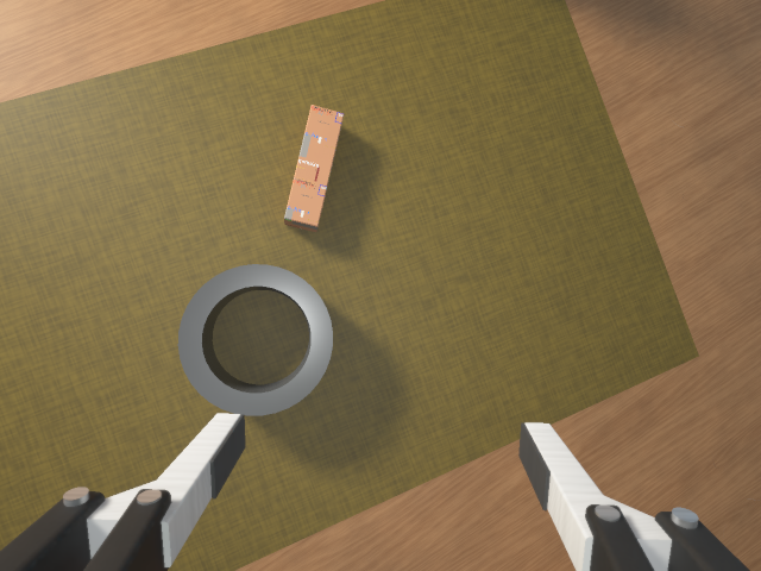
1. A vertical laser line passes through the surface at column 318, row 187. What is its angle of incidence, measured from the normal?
0 deg
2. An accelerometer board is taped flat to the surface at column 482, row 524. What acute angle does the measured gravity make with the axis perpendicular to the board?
0 deg
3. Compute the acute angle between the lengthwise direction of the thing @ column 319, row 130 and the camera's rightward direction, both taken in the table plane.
78 deg
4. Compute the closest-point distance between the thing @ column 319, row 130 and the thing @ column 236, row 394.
40 mm
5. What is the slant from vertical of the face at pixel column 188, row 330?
90 deg
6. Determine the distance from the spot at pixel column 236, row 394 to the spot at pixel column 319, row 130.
210 mm
